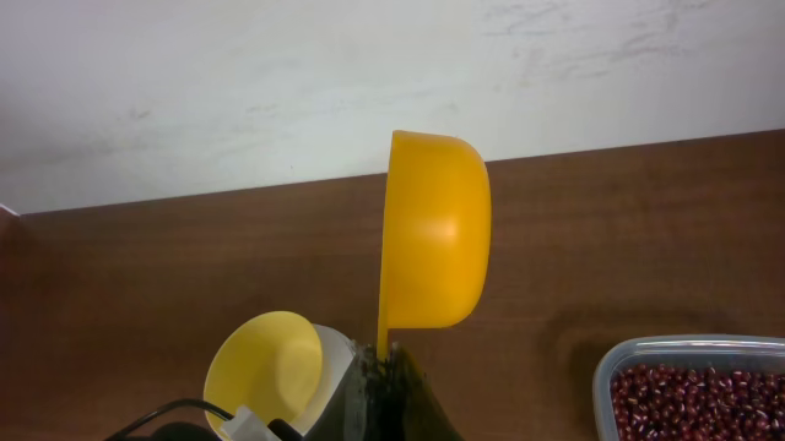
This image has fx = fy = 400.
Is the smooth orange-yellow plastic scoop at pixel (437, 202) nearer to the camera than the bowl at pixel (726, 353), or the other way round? The nearer one is the smooth orange-yellow plastic scoop.
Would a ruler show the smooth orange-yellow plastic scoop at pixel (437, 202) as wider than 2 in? no
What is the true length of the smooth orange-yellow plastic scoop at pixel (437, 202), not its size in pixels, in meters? About 0.053 m.
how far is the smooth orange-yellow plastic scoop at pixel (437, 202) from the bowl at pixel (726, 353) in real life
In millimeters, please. Roughly 315 mm.
